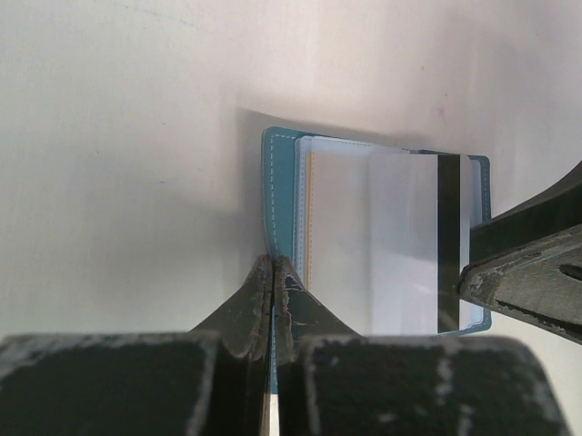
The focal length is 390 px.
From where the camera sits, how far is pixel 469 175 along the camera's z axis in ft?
0.65

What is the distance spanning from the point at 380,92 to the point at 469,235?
0.279 feet

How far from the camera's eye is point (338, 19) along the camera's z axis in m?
0.19

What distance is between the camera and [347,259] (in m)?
0.17

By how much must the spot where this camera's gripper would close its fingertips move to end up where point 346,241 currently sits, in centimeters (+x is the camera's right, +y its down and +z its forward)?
(3.1, -0.8, 2.5)

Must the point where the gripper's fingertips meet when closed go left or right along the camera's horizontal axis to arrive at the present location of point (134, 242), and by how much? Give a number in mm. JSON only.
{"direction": "left", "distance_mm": 50}

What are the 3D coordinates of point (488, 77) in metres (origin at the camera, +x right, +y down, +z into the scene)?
(0.128, -0.091, 0.256)

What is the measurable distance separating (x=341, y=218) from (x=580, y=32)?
0.31 m

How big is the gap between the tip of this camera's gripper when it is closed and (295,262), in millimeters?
16

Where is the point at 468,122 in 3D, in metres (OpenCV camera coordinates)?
(0.109, -0.059, 0.243)

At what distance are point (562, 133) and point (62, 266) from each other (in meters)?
0.35

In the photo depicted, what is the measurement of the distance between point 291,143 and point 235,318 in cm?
9.7

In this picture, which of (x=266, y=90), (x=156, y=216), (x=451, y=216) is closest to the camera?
(x=156, y=216)

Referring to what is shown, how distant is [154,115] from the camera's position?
14.2 centimetres

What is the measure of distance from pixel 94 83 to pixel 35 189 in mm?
41

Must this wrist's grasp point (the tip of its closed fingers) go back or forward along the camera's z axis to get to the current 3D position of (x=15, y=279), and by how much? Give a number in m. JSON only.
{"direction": "back", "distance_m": 0.031}

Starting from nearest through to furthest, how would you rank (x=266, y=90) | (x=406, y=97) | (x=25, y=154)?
(x=25, y=154)
(x=266, y=90)
(x=406, y=97)

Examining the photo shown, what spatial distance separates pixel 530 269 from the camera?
150 mm

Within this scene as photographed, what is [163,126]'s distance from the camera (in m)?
0.14

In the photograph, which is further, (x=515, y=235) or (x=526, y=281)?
(x=515, y=235)

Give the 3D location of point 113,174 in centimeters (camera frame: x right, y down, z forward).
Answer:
(-6.2, -1.5, 13.4)

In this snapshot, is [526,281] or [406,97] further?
[406,97]

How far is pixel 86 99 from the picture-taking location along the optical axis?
130 millimetres

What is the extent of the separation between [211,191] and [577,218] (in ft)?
0.57

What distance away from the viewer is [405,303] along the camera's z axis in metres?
0.18

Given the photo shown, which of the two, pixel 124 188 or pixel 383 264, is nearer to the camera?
pixel 124 188

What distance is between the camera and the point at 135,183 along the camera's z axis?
13.8 cm
